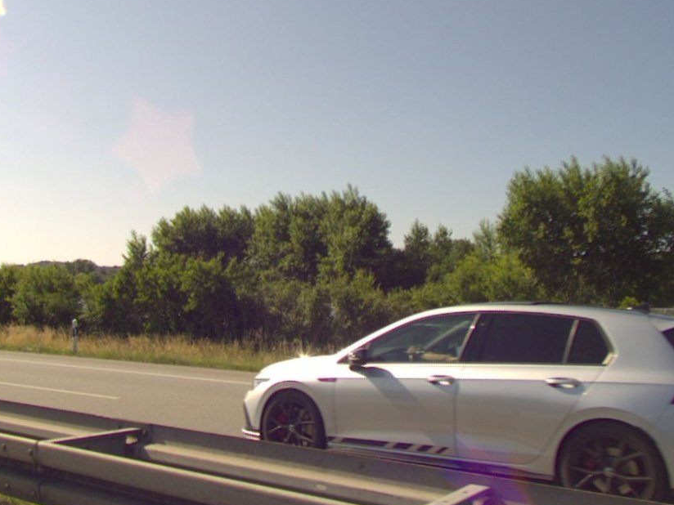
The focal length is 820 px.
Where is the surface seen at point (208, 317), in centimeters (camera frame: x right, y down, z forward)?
(-521, 253, 3236)

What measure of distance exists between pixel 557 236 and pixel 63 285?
173 feet

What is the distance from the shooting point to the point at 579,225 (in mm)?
76583

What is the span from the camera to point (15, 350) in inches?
952

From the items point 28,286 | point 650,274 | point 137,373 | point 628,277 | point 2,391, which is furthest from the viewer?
point 650,274

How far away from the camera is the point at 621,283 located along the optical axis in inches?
2991

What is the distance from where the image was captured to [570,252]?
8289cm

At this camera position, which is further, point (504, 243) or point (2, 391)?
point (504, 243)

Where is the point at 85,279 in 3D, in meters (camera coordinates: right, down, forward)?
(-13.39, 1.35, 41.82)

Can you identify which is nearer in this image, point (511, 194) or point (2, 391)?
point (2, 391)

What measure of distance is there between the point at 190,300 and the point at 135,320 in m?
3.91

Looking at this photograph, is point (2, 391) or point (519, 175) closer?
point (2, 391)

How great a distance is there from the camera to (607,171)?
74512 millimetres

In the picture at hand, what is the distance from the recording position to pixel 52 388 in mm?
13231

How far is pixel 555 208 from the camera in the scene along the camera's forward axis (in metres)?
77.8

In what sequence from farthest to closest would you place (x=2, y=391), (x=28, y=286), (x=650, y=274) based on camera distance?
(x=650, y=274) → (x=28, y=286) → (x=2, y=391)

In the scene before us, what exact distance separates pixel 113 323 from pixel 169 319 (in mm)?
3704

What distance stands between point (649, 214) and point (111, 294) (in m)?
59.9

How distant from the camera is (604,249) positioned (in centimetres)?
7729

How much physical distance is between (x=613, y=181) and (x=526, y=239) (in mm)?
8638

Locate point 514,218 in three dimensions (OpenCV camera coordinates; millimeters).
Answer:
(16049, -2998, 79076)

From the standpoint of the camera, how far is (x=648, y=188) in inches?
2998

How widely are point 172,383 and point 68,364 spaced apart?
6.22 m
